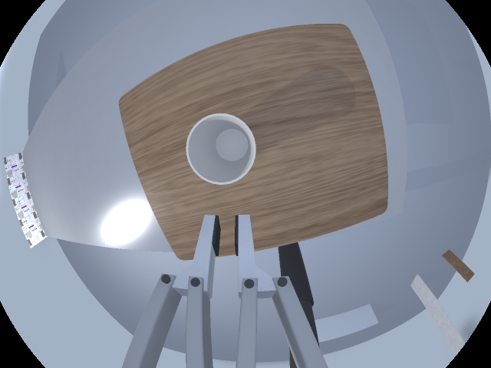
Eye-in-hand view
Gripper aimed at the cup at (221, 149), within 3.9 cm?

no

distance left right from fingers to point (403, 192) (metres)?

0.393 m to the right

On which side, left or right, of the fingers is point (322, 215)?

right

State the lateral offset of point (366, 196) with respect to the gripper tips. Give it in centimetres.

27.1 cm to the right

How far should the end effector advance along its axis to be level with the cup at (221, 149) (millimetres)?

200 mm

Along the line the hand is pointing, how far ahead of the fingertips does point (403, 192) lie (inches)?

5.2 in

